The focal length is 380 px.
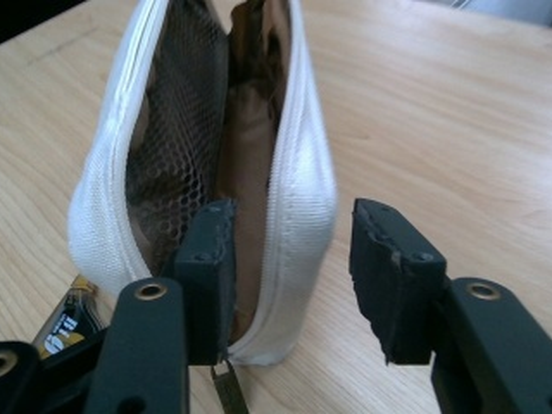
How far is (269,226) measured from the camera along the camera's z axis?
0.102 meters

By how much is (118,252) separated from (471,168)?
0.671 feet

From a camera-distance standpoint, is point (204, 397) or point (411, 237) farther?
point (204, 397)

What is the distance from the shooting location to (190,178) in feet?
0.436

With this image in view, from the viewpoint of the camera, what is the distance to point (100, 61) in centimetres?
35.0

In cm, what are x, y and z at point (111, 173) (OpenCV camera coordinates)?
(-4.7, -1.0, 10.5)

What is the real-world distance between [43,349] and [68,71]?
27.7cm

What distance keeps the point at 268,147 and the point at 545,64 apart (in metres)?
0.212

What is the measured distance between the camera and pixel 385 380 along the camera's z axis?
161mm

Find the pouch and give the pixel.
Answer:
[200,147]

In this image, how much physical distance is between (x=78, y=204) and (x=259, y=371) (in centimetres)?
10.7

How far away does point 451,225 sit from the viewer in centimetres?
20.3

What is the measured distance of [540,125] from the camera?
0.790 ft

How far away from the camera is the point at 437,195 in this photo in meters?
0.216

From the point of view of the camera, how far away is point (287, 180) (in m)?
0.100

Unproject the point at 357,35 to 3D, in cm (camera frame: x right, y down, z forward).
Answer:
(7.1, -15.0, 32.9)

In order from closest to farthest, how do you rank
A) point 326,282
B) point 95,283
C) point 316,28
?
point 95,283 → point 326,282 → point 316,28

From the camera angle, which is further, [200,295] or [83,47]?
[83,47]
